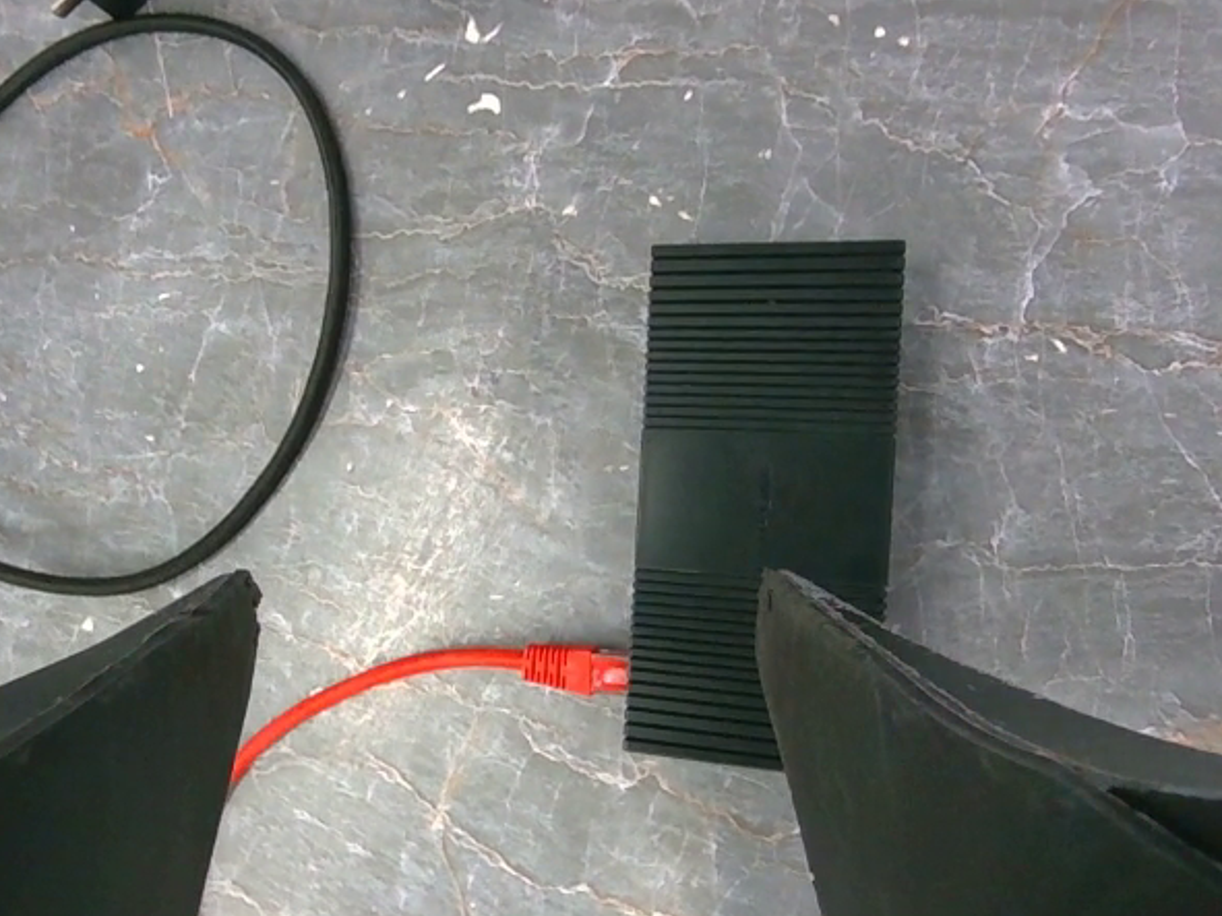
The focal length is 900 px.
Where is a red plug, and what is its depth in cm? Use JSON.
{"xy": [569, 668], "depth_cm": 26.0}
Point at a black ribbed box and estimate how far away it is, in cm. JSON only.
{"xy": [776, 313], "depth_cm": 23.5}
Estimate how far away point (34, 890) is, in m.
0.080
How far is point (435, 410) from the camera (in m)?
0.291
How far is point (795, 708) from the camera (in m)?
0.127
